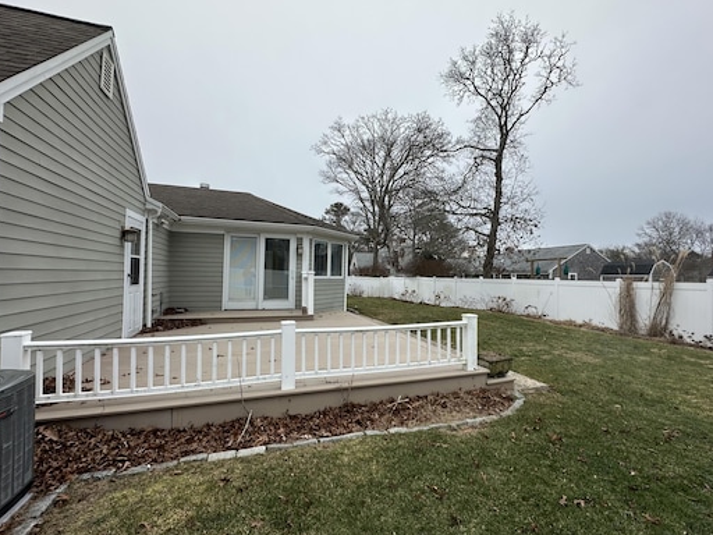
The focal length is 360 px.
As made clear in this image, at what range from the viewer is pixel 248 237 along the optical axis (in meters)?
10.4

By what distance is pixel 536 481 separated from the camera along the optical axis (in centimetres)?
284

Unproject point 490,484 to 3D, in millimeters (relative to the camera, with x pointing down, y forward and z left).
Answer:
(1697, 2810, -1067)

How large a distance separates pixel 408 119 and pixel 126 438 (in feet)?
89.0

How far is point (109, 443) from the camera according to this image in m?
3.39

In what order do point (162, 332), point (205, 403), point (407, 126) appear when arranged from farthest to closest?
point (407, 126)
point (162, 332)
point (205, 403)

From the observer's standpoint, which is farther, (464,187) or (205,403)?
(464,187)

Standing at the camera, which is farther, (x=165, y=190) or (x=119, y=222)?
(x=165, y=190)

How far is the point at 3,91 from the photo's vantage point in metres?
3.39

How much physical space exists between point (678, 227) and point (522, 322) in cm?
4005

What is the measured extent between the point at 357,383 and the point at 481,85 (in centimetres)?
1748

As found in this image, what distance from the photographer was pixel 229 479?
9.48 ft

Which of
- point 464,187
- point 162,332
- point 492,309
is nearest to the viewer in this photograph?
point 162,332

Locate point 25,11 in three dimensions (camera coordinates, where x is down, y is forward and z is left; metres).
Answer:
(-3.58, 5.42, 4.58)

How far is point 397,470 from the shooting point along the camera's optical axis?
3.02 metres

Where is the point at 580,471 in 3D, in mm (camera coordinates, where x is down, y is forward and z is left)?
(1725, 2968, -1903)

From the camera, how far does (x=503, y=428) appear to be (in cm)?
383

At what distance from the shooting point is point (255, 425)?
12.5 ft

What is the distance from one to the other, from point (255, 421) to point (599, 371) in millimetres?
5717

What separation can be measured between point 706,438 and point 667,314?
6.93 metres

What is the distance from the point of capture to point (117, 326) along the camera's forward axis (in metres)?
6.57

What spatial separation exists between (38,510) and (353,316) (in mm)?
8442

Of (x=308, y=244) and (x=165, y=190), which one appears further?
(x=165, y=190)
